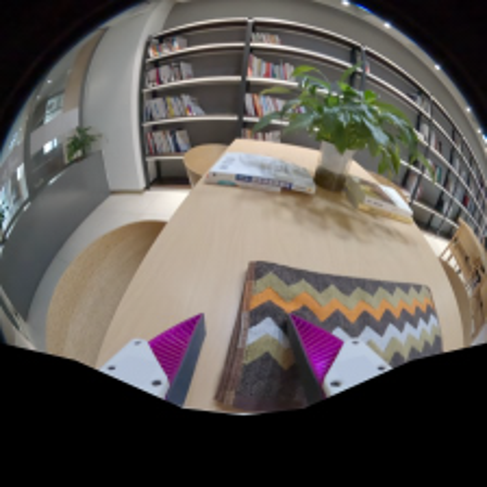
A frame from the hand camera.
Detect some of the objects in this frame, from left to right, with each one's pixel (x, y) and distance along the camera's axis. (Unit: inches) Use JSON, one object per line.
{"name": "wooden chair", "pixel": [198, 159], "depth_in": 29.4}
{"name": "thick white book", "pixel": [233, 168], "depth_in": 17.8}
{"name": "zigzag patterned cloth", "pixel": [283, 309], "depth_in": 7.9}
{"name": "yellow book", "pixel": [383, 198], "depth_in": 16.2}

